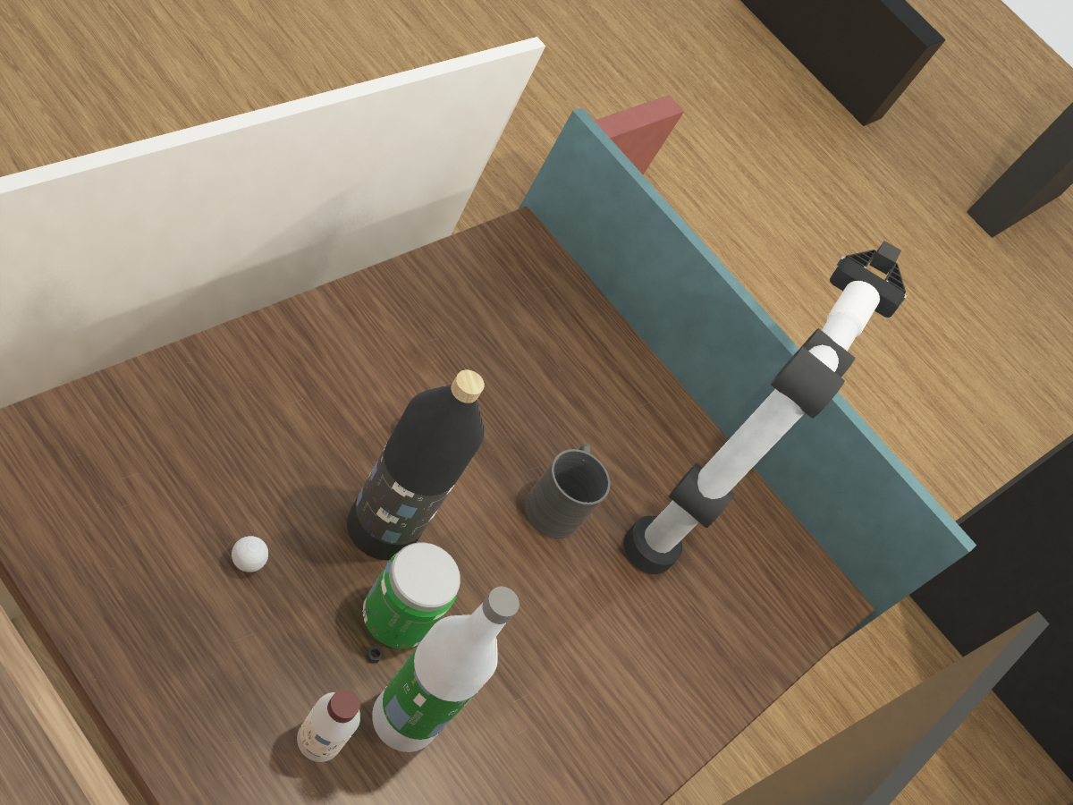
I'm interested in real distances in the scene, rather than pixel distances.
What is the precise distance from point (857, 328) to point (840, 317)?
0.026m

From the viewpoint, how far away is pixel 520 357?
1.696 meters

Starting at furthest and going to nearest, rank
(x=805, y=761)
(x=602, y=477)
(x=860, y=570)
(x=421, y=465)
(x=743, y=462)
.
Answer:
(x=805, y=761) → (x=860, y=570) → (x=602, y=477) → (x=743, y=462) → (x=421, y=465)

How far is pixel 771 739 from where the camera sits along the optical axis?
2.628m

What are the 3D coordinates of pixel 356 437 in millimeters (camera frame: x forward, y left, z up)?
(1514, 225, -44)

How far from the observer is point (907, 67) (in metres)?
3.983

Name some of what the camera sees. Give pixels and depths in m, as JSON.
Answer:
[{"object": "ball", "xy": [249, 554], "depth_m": 1.329}, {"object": "jar", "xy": [411, 595], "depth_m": 1.293}]

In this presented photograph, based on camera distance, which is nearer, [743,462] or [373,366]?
[743,462]

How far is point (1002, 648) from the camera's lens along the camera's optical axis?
1.475 meters

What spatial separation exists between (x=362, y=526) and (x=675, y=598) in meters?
0.430

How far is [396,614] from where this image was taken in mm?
1313

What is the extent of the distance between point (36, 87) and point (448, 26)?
123.5 cm

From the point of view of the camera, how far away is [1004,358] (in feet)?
12.275

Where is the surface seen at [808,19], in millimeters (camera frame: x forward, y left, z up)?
(4167, -936, 1317)

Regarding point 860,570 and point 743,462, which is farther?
point 860,570

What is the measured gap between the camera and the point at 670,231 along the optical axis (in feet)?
5.558

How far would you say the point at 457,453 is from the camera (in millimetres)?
1260

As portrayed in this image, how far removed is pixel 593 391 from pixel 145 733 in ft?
2.523
